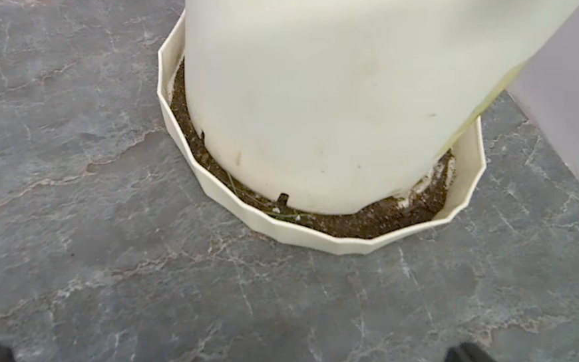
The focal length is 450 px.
(1) Along the viewing direction, how far away is the point at (104, 263)?
Options: 34.3 cm | 17.0 cm | 69.2 cm
Solution: 17.0 cm
(2) If you measured from the camera, would the point at (76, 195) or the point at (262, 84) be closer?
Options: the point at (262, 84) | the point at (76, 195)
Solution: the point at (262, 84)
(3) The point at (161, 253) vs the point at (56, 17), which is nearer the lens?
Options: the point at (56, 17) | the point at (161, 253)
Solution: the point at (161, 253)
(4) Tell me how far into the scene the point at (389, 151) sits, measured from the camera.
Options: 25.8 cm | 16.8 cm
Solution: 16.8 cm
(5) The point at (129, 354) is how far from the camera?
Options: 15.8 cm | 32.6 cm | 67.4 cm
Solution: 15.8 cm
(6) Compute the norm of the vector from the point at (262, 84) to the point at (129, 354).
Options: 9.9 cm | 19.6 cm
Solution: 9.9 cm
(7) What distance separates the point at (56, 17) from the point at (76, 195)?
Options: 2.4 cm | 5.2 cm | 11.2 cm | 1.1 cm
Solution: 11.2 cm
